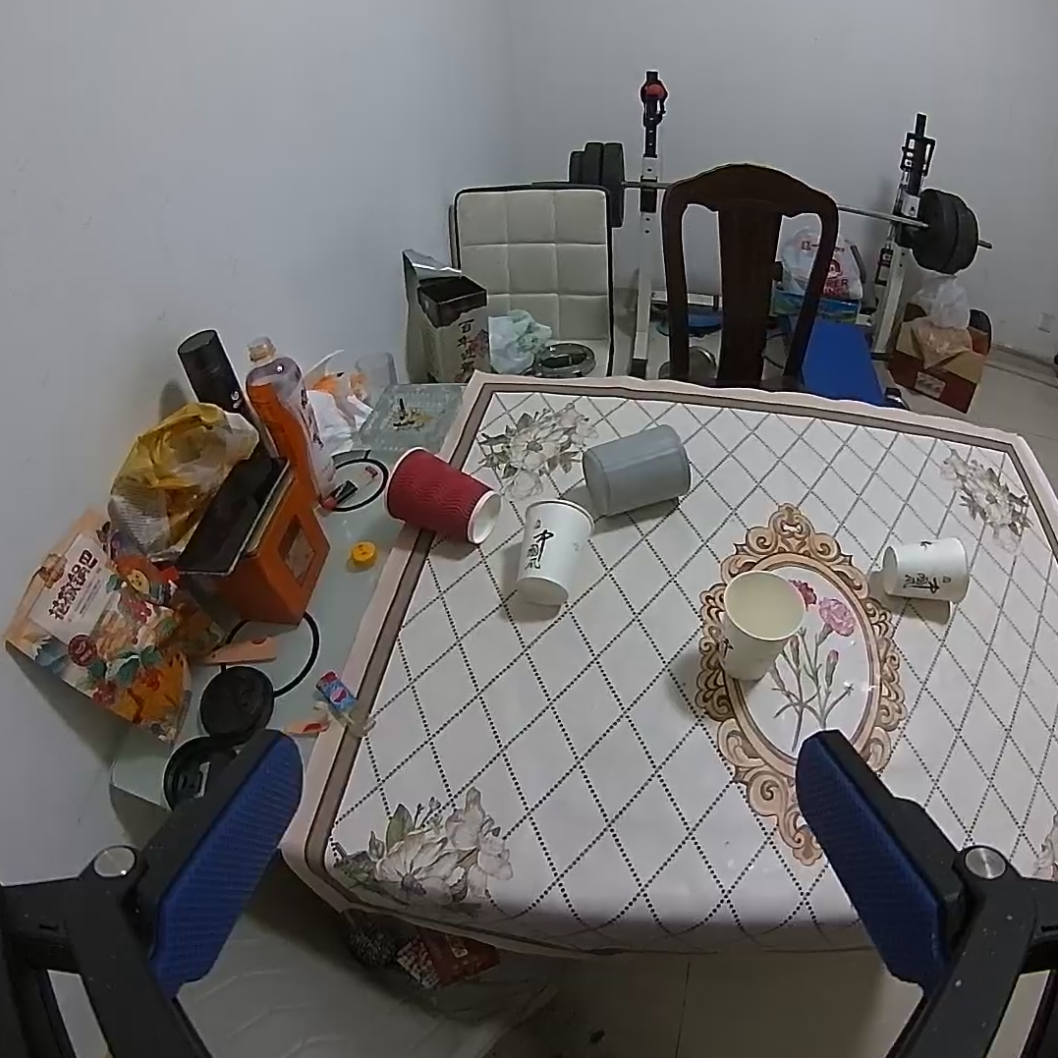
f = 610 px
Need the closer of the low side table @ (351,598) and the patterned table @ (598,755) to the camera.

patterned table

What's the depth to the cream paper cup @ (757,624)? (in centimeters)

48.7

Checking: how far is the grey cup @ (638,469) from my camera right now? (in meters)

0.643

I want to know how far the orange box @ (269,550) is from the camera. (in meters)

0.561

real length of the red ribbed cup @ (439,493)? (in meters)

0.128

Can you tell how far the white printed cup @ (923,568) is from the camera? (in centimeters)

54.9

